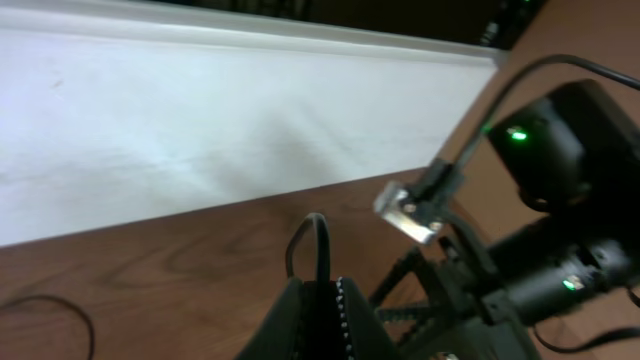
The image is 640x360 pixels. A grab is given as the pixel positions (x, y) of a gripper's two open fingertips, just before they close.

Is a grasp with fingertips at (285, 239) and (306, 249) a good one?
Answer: Yes

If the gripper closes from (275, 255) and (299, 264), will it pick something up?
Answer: Yes

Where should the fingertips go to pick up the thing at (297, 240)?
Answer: [[281, 262], [309, 236]]

